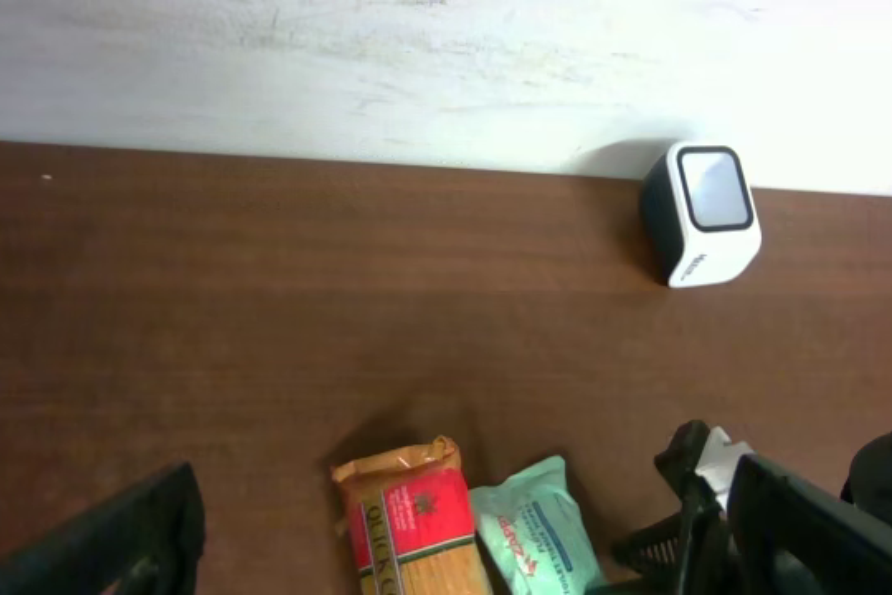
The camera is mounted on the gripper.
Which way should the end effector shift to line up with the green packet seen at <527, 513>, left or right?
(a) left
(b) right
(b) right
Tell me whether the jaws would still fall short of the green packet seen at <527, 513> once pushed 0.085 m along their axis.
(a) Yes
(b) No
(a) Yes
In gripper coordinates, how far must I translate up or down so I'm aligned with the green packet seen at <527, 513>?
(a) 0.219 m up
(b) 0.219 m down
(b) 0.219 m down
